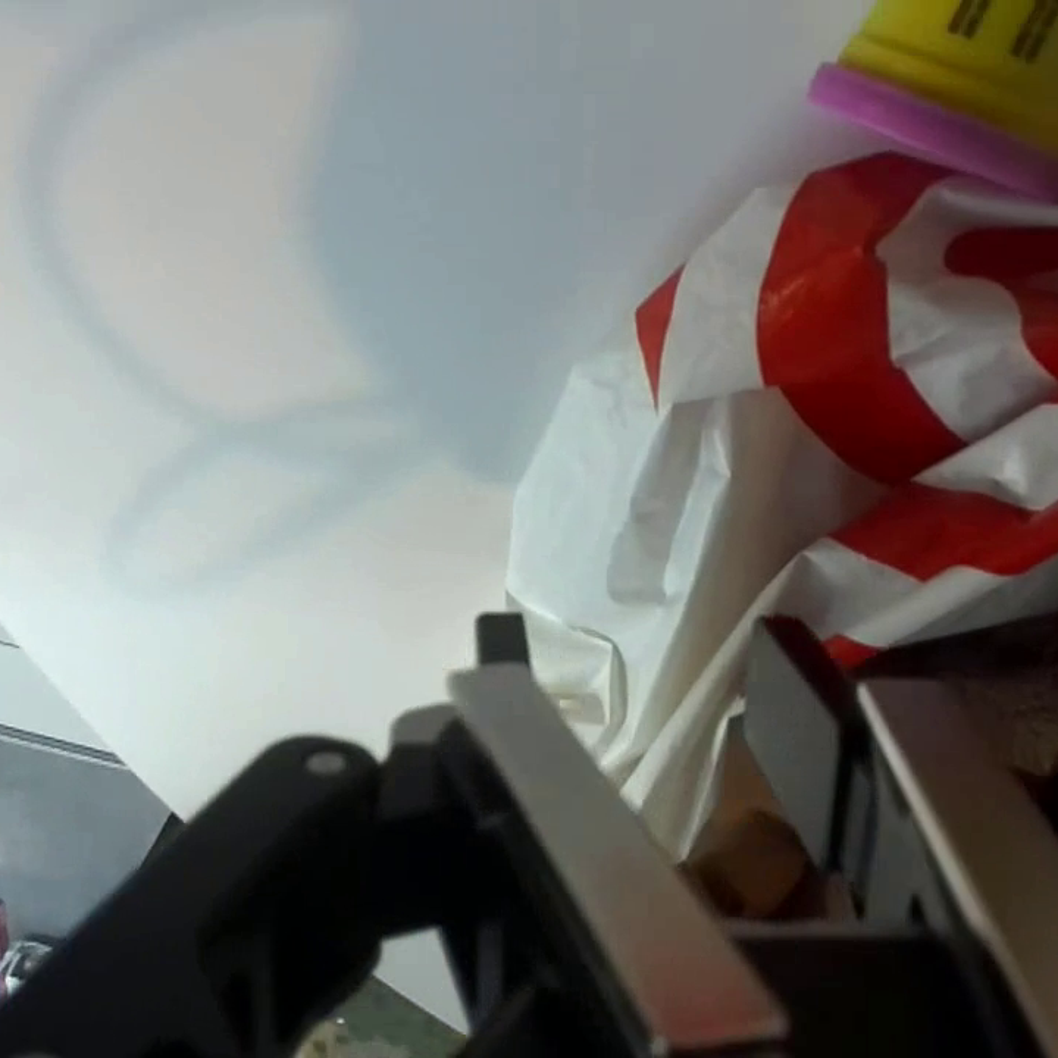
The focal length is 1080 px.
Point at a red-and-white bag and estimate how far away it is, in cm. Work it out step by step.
Position in the image: (961, 394)
Endpoints: (834, 170), (1045, 612)
Apparent size = √((1045 − 834)² + (612 − 170)²) = 490 px
Physical size ≈ 9.4 cm
Depth = focal length × physical size / apparent size = 1080 × 9.4 / 490 = 20.7 cm
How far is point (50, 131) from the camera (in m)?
0.262
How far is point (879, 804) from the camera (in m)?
0.127
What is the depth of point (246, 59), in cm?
24.3
